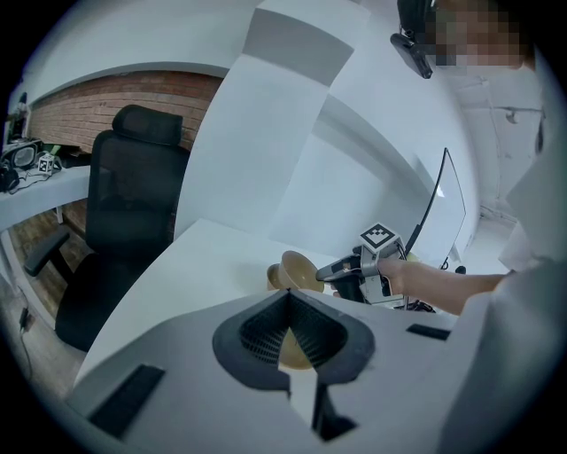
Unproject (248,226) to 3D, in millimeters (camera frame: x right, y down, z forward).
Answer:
(-150, 5, 543)

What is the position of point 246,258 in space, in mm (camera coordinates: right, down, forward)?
(-113, 99, 384)

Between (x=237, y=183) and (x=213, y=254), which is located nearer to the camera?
(x=213, y=254)

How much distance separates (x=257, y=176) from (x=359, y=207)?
0.692 m

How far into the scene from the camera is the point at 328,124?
1.998 feet

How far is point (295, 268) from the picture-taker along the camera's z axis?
12.35 inches

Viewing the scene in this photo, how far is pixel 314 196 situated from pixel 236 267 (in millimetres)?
575

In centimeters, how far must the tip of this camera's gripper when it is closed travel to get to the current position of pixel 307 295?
1.9

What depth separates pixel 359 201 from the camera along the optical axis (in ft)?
2.642

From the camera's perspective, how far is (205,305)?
198mm

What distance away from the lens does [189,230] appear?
0.370m

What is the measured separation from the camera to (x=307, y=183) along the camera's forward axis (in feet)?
2.318

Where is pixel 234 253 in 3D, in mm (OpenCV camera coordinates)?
(-150, 84, 381)

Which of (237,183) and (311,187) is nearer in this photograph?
(237,183)

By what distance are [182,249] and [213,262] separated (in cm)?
8.8

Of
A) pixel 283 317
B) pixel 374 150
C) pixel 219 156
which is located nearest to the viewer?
pixel 283 317

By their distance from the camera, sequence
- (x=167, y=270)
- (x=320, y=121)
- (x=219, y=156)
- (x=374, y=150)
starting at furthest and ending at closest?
1. (x=374, y=150)
2. (x=320, y=121)
3. (x=219, y=156)
4. (x=167, y=270)

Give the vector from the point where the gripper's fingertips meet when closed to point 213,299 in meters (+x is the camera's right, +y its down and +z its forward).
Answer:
(-0.142, 0.087, 0.108)

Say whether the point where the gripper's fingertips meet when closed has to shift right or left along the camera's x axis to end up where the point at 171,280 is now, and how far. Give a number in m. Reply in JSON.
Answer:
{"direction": "left", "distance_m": 0.226}

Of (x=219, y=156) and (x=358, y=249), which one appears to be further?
(x=219, y=156)

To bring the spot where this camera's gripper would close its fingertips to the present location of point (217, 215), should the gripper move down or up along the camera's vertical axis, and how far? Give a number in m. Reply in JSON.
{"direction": "up", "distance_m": 0.095}

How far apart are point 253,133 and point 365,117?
54.0cm

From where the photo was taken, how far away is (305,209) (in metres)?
0.757

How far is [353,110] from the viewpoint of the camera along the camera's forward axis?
46.5 cm

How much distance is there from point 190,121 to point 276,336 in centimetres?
86.3

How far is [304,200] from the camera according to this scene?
738 millimetres

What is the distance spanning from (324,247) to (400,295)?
2.361 feet
